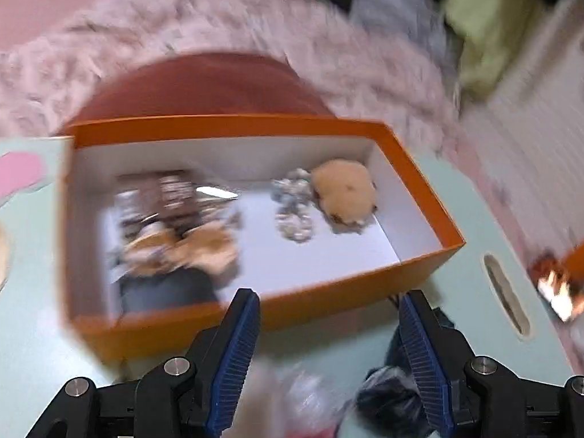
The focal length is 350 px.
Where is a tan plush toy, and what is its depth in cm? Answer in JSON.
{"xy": [347, 192], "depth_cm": 27.5}
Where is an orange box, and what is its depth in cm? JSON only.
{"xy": [273, 312], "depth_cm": 18.0}
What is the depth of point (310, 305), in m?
0.194
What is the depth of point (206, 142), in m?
0.234
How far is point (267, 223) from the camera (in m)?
0.264
